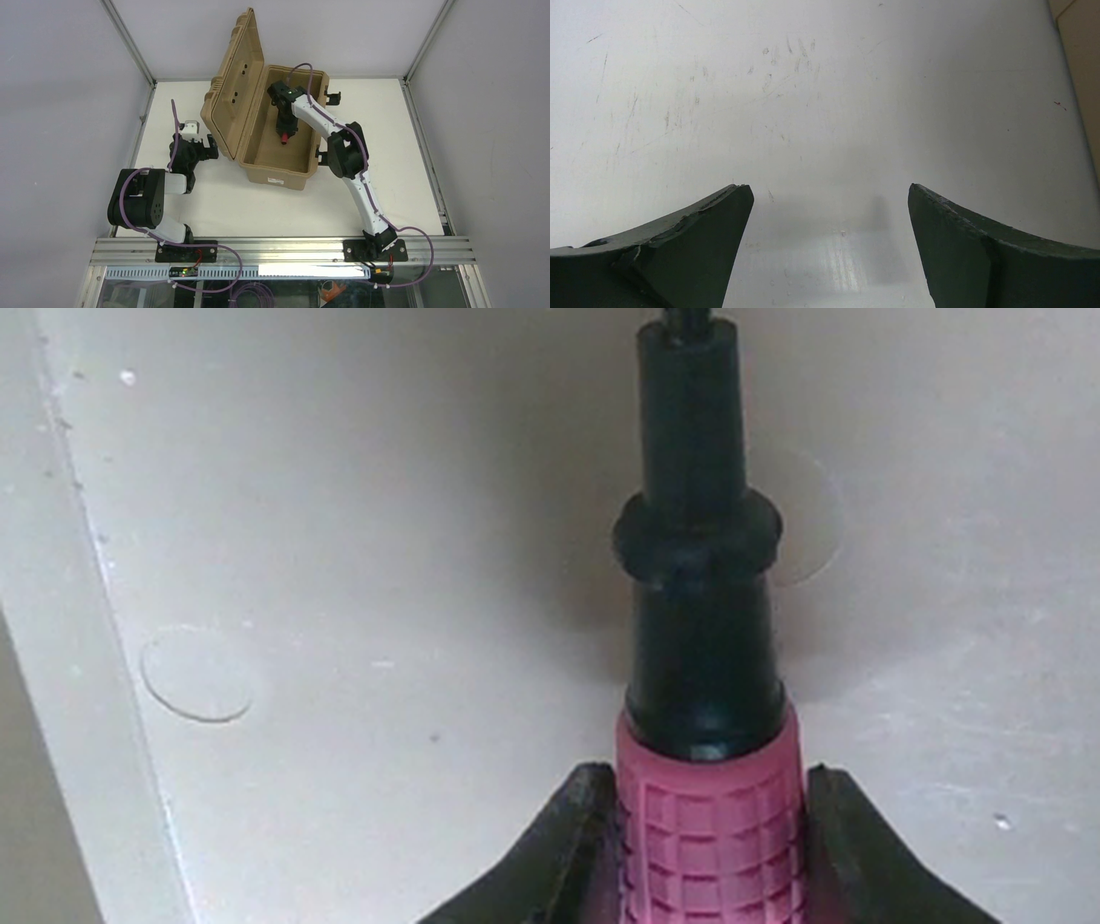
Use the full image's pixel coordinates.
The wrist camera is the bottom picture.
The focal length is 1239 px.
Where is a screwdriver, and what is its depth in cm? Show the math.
Location: (712, 922)
Edges: (617, 520), (778, 518)
Apparent size = sqrt((778 - 617)**2 + (520 - 518)**2) = 161 px
Real size ~ 1.6 cm
Distance = focal length * real size / apparent size = 1239 * 1.6 / 161 = 12.3 cm
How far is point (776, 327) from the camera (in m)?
0.14
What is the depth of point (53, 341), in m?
0.14
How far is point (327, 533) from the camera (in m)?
0.15
